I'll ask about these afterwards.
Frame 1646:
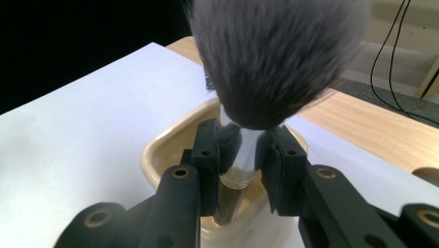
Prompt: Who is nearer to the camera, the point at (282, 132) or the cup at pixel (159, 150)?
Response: the point at (282, 132)

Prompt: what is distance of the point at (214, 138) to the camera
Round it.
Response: 9 centimetres

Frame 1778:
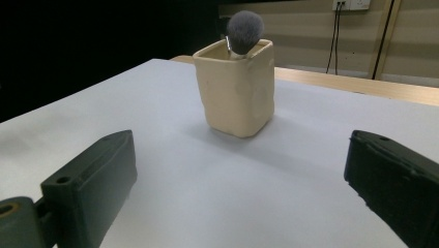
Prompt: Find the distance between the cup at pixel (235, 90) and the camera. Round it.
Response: 25 centimetres

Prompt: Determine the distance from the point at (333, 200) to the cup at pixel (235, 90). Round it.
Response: 15 centimetres

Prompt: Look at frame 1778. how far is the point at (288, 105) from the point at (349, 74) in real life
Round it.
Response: 126 centimetres

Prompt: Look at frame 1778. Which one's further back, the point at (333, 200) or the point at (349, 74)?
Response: the point at (349, 74)

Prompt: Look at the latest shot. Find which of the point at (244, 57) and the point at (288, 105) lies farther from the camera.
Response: the point at (288, 105)

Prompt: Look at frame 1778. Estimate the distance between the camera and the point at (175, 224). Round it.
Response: 21 centimetres

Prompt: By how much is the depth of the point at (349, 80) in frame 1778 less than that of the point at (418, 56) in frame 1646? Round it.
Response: 63 centimetres

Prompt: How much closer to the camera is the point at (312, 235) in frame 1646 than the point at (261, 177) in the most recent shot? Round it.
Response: 18 centimetres

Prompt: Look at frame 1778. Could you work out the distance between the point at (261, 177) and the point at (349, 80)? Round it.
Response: 31 centimetres

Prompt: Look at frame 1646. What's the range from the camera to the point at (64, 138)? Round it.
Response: 33 centimetres

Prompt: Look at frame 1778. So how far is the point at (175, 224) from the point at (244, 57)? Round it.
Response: 18 centimetres

